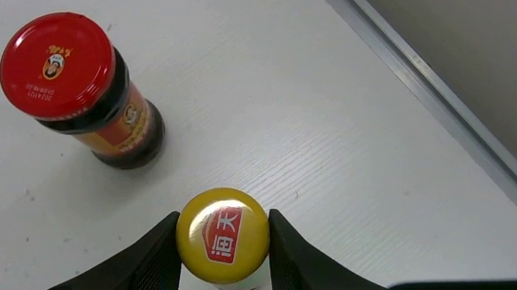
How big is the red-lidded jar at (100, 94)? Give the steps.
Actual size ≈ 13.1 cm
Edges: (12, 37), (163, 135)
Apparent size = √((163 - 12)² + (135 - 37)²) = 180 px
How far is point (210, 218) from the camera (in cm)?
12.8
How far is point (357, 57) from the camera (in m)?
0.35
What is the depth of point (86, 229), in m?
0.32
